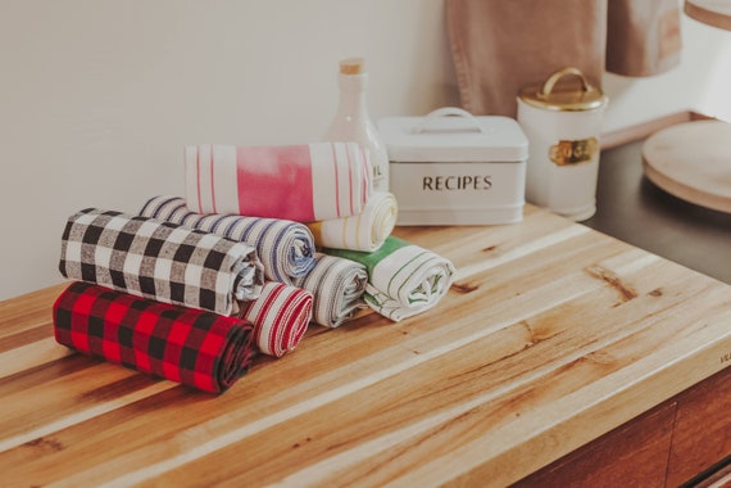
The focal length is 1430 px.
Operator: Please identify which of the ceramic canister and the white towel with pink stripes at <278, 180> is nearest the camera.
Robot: the white towel with pink stripes
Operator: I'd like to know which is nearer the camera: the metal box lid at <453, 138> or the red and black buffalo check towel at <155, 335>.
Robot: the red and black buffalo check towel
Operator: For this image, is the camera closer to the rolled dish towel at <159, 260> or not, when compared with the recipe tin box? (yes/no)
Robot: yes
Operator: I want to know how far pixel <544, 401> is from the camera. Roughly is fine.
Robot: 150 cm
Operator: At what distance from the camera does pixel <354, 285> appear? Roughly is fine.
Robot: 164 cm
